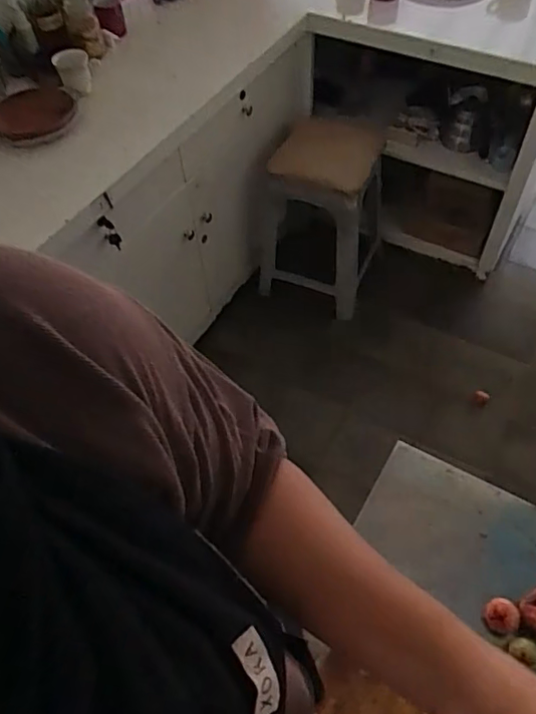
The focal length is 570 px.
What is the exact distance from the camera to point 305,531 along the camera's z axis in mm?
408

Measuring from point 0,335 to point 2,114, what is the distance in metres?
1.235

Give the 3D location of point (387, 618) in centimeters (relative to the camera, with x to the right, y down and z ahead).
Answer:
(7.8, 17.0, 36.9)

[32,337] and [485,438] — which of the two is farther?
[485,438]

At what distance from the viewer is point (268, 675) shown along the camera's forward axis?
0.835ft

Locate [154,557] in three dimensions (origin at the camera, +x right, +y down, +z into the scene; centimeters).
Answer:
(-4.7, 8.3, 23.5)

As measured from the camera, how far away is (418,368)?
68.82 inches

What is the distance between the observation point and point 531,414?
1.643 metres

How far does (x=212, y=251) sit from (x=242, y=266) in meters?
0.217

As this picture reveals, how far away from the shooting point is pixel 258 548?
1.336 feet

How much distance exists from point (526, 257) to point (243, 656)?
2095 mm

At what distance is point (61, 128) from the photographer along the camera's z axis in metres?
1.194

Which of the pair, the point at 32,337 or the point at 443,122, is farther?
the point at 443,122

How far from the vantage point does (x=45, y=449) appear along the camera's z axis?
216mm

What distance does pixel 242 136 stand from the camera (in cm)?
157.1

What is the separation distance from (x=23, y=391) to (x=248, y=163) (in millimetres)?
1578

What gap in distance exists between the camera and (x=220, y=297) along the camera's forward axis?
1.786m

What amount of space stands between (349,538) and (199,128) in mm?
1141

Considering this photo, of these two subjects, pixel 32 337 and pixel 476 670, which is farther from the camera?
pixel 476 670

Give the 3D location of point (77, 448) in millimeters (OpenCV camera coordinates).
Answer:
(-76, 37, 227)

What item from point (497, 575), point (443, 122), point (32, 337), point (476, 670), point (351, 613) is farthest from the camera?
point (443, 122)

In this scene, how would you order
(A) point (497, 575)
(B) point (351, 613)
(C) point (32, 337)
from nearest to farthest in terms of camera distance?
(C) point (32, 337)
(B) point (351, 613)
(A) point (497, 575)

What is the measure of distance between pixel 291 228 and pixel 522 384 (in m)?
0.865
